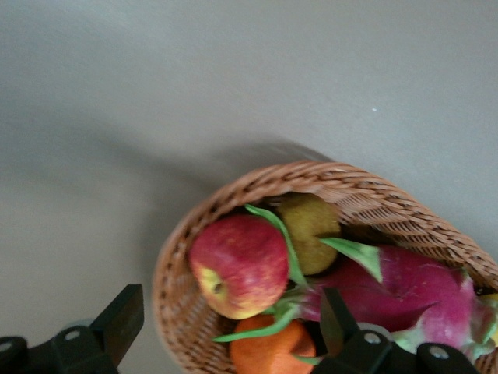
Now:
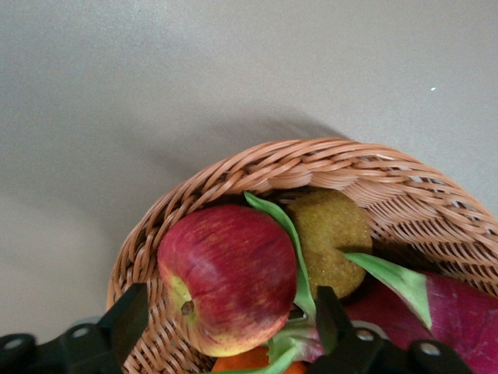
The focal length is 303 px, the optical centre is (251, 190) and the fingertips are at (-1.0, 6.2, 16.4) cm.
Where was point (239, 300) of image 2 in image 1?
[252, 278]
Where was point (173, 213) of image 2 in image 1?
[197, 226]
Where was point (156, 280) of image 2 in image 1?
[187, 274]
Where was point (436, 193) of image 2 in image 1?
[378, 191]
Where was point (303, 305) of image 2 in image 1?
[295, 279]
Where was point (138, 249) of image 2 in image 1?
[173, 253]
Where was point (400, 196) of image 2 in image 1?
[355, 194]
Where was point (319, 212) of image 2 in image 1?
[299, 212]
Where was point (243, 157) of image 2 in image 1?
[243, 181]
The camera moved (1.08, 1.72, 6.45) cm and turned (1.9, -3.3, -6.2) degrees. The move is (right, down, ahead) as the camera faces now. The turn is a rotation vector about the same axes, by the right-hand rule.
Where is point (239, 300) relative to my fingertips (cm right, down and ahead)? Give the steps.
Same point in image 1: (252, 278)
Lens distortion: small
Corrected for the turn = (252, 278) rotated by (-1.9, 3.3, 6.2) degrees = (259, 290)
Shift in x = 259 − 239 = 20 px
Pixels from centre = 259 − 251 = 8 px
Depth = (focal length × move right − pixels from centre × move ahead) / shift = (303 × 1.08 − 8 × 6.45) / 20 = (327.24 − 51.6) / 20 = 275.64 / 20 = 13.8 cm
Right of the camera = (x − centre x) × depth / focal length = (239 − 251) × 13.8 / 303 = -0.5 cm
Down from the camera = (y − centre y) × depth / focal length = (300 − 190) × 13.8 / 303 = 5.0 cm
Offset = (right, down, depth) − fingertips = (-0.5, 5.0, 13.8) − (-1.0, 6.2, 16.4) = (0.5, -1.2, -2.6) cm
If I closed now, would that point be between the fingertips? maybe
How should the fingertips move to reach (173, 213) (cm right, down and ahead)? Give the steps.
Same point in image 1: (197, 226)
Lens distortion: small
Corrected for the turn = (197, 226) rotated by (-1.9, 3.3, 6.2) degrees = (211, 231)
Shift in x = 211 − 173 = 38 px
Pixels from centre = 211 − 251 = -40 px
Depth = (focal length × move right − pixels from centre × move ahead) / shift = (303 × 1.08 − (-40) × 6.45) / 38 = (327.24 − (-258)) / 38 = 585.24 / 38 = 15.4 cm
Right of the camera = (x − centre x) × depth / focal length = (173 − 251) × 15.4 / 303 = -4.0 cm
Down from the camera = (y − centre y) × depth / focal length = (213 − 190) × 15.4 / 303 = 1.2 cm
Offset = (right, down, depth) − fingertips = (-4.0, 1.2, 15.4) − (-1.0, 6.2, 16.4) = (-3.0, -5.0, -1.0) cm
If I closed now, would that point be between the fingertips? no
